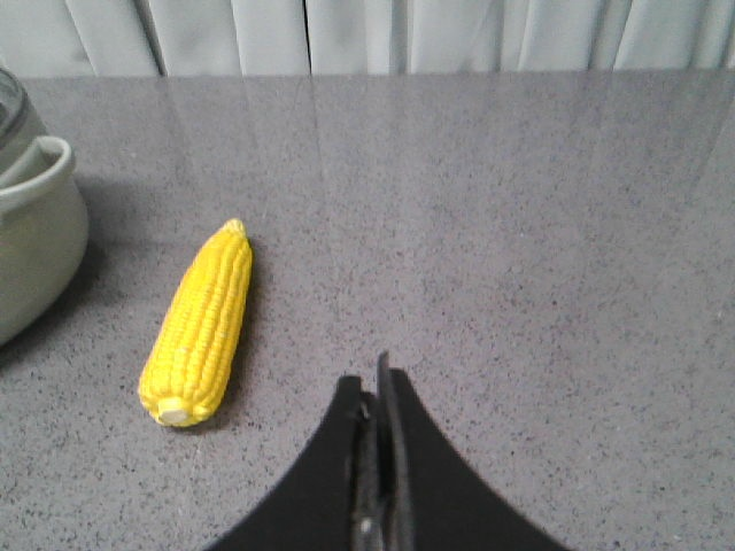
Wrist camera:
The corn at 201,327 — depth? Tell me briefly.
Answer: Looks like 353 millimetres.
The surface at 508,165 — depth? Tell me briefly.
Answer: Looks like 563 millimetres.
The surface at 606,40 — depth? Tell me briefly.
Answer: Looks like 697 millimetres.
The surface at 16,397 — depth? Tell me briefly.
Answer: Looks like 373 millimetres.
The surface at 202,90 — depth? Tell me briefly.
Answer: Looks like 710 millimetres.
